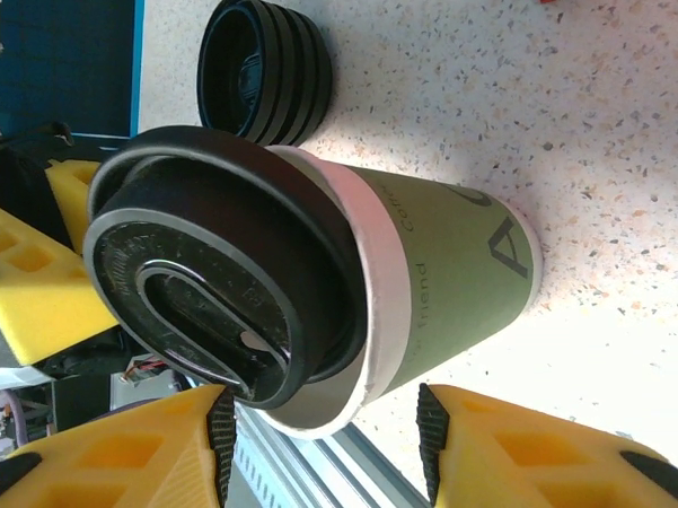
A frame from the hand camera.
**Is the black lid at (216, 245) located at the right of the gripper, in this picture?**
no

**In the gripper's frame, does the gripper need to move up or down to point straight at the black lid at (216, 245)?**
up

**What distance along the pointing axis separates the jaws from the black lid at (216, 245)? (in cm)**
about 1.5 cm

